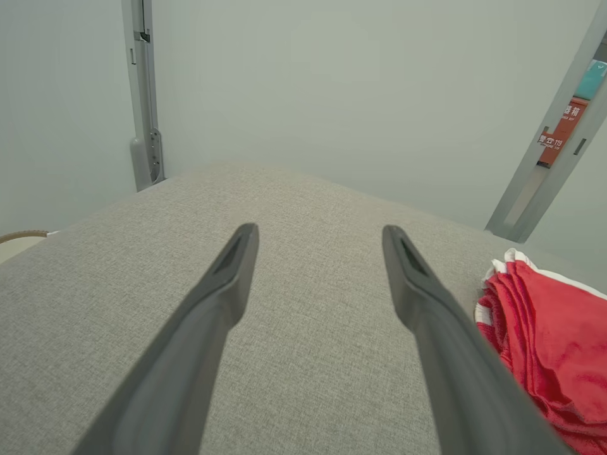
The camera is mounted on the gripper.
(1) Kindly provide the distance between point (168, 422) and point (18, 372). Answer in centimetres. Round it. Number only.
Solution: 24
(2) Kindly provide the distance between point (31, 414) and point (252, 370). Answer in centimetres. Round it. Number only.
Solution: 14
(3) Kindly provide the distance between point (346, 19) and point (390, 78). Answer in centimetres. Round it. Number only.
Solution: 15
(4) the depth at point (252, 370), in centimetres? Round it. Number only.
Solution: 22
